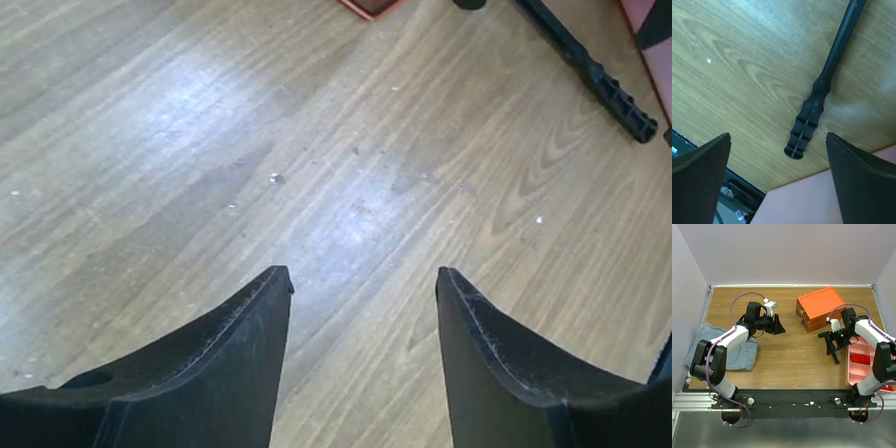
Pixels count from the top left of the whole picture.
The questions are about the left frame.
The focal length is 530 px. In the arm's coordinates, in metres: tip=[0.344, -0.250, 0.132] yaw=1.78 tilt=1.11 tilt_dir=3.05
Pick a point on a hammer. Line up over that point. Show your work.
Hammer: at (565, 41)
Spot straight below the gripper: (242, 284)
Error right in the image: about 0.214 m
Error up in the image: about 0.168 m
Image right, in the arm's axes = (cos(yaw), sin(yaw)) = (cos(1.78), sin(1.78)) = (-0.208, 0.978)
Image up, in the arm's axes = (-sin(yaw), cos(yaw)) = (-0.978, -0.208)
Move = error right * image right + error up * image up = 0.214 * (-0.208, 0.978) + 0.168 * (-0.978, -0.208) = (-0.209, 0.174) m
Target = tip + move = (0.344, -0.250) + (-0.209, 0.174) = (0.135, -0.076) m
Length of the move = sqrt((-0.209)^2 + 0.174^2) = 0.272 m
Lined up before the move (within 0.02 m)? 0.272 >= 0.02, so no
